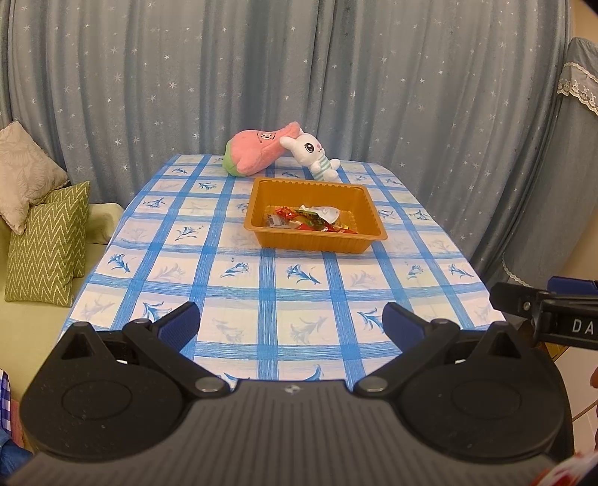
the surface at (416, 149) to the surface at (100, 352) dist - 118.5 cm
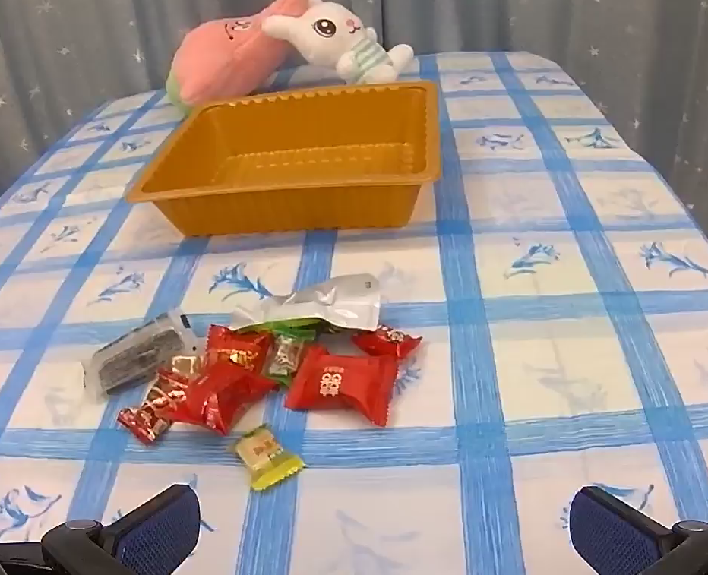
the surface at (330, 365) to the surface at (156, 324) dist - 14.2 cm
